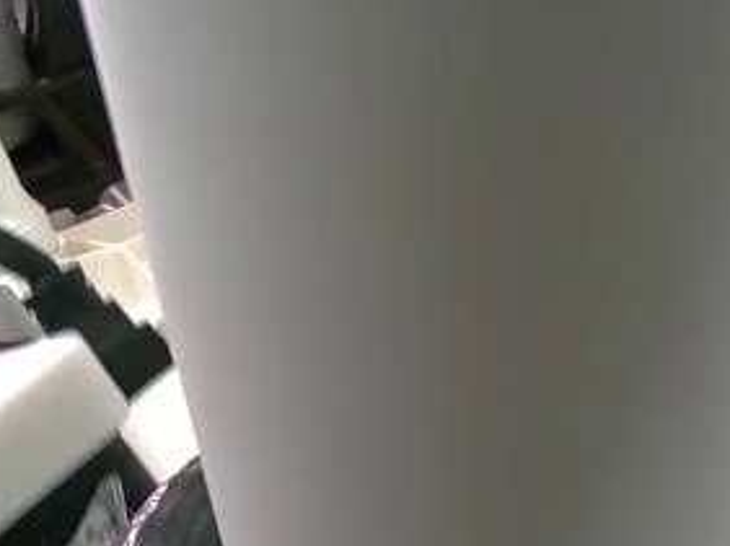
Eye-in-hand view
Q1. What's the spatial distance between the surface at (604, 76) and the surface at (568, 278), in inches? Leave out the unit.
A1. 0.4

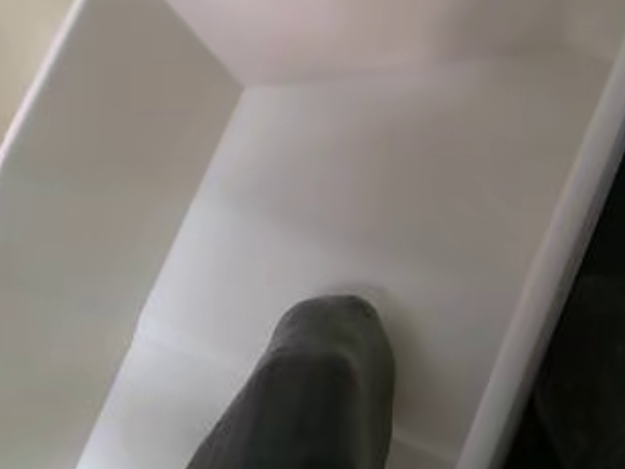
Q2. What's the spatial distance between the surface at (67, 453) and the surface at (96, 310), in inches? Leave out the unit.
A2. 0.8

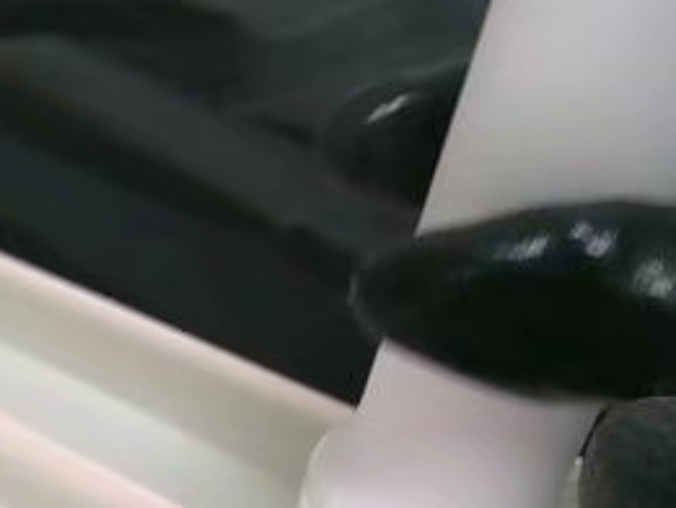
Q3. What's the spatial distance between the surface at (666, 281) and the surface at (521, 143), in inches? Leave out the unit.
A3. 1.2

